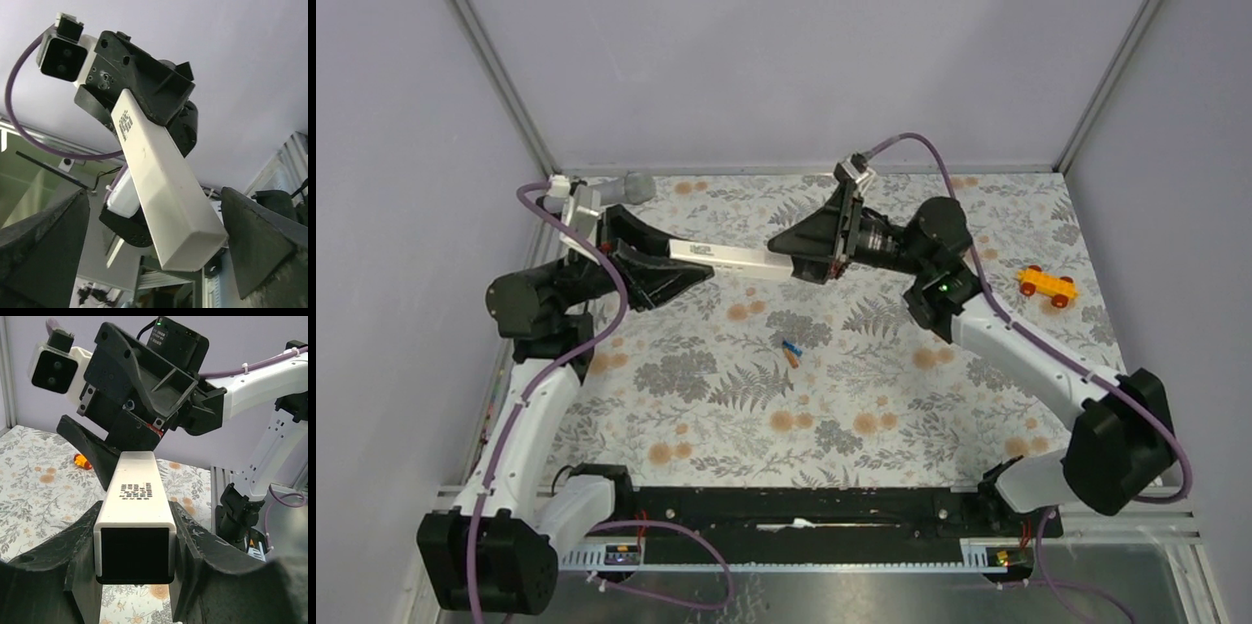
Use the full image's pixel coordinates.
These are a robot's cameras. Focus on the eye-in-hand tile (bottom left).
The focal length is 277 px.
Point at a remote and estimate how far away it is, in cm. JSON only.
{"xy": [137, 502], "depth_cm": 11.3}
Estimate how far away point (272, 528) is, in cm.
75.7
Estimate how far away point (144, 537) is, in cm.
9.4
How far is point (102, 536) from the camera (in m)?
0.095
